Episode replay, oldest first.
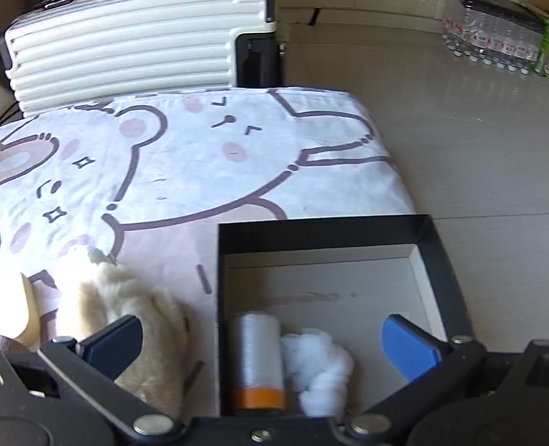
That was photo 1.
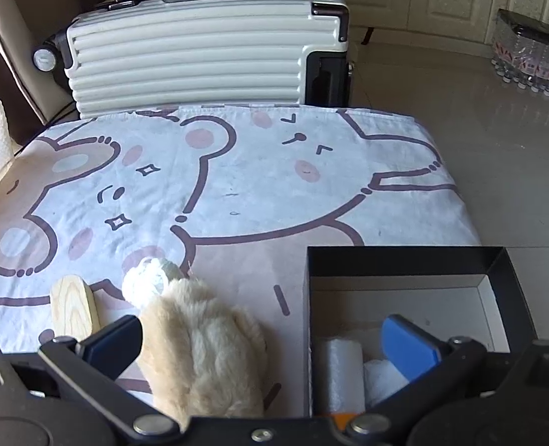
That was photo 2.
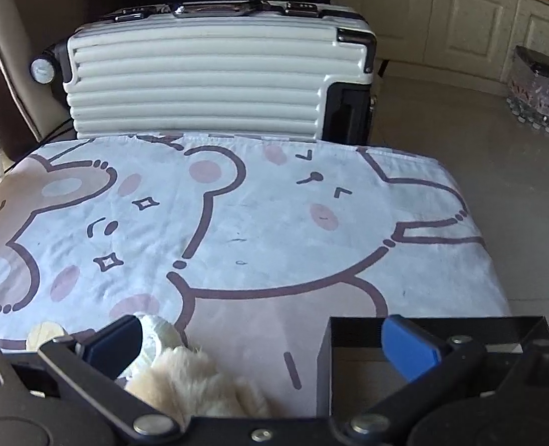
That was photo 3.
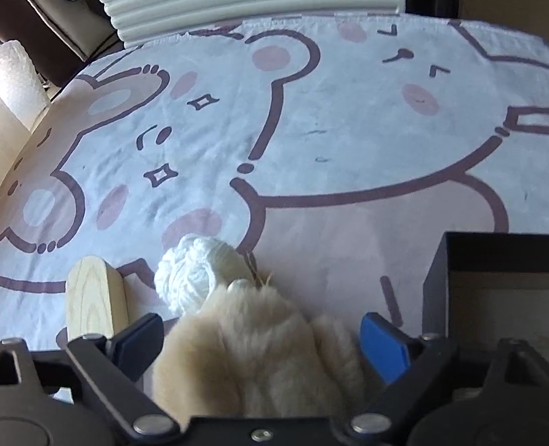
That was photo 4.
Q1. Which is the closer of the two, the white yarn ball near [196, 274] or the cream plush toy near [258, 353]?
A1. cream plush toy

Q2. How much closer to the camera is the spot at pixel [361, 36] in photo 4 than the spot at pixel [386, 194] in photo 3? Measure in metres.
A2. 0.092

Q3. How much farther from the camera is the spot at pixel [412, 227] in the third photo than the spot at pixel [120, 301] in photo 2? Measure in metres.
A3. 0.071

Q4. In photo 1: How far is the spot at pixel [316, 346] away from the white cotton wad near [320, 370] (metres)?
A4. 0.020

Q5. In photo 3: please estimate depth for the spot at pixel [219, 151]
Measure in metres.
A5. 0.527

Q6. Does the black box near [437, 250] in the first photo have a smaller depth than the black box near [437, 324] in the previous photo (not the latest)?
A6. no

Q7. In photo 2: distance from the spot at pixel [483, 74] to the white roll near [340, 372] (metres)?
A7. 1.339

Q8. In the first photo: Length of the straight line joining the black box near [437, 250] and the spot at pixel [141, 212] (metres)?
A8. 0.325

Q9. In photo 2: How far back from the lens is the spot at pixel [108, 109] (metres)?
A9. 0.605

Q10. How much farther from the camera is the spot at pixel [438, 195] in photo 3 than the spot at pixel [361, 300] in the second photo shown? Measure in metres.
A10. 0.126

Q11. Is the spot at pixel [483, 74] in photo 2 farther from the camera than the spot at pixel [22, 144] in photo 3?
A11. yes

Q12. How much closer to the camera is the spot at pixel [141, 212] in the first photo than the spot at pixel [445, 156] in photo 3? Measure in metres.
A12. 0.477

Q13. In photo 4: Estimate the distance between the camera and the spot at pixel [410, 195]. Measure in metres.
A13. 0.264

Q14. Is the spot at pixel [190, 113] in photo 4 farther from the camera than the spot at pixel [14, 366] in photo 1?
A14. yes

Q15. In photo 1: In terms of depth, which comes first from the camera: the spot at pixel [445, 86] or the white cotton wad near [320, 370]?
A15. white cotton wad near [320, 370]

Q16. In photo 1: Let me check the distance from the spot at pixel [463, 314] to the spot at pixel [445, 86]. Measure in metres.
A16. 0.963

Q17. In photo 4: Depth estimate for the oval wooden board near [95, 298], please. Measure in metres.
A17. 0.248

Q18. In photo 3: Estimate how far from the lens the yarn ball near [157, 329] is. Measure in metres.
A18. 0.273

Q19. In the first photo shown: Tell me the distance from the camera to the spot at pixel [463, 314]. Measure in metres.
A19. 0.268

